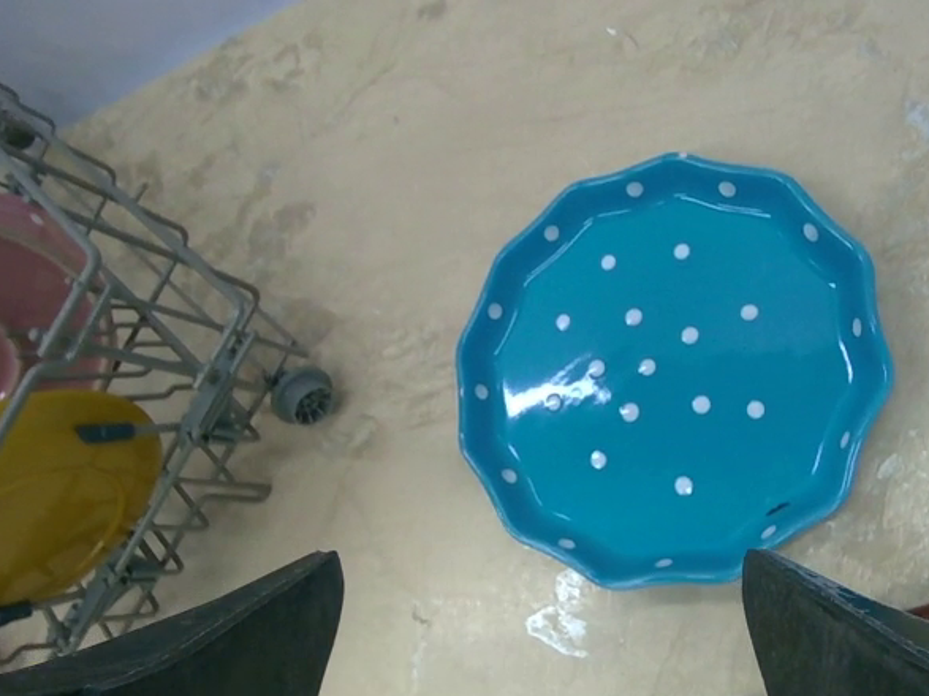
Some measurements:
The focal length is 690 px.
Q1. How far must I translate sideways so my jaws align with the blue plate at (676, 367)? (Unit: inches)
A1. right 2.5

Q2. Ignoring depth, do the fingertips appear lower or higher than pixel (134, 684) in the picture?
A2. Higher.

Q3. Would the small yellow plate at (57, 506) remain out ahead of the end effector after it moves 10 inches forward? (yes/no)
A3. No.

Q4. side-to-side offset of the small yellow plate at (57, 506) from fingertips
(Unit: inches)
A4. left 8.8

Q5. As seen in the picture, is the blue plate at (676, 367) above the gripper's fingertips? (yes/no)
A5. Yes.

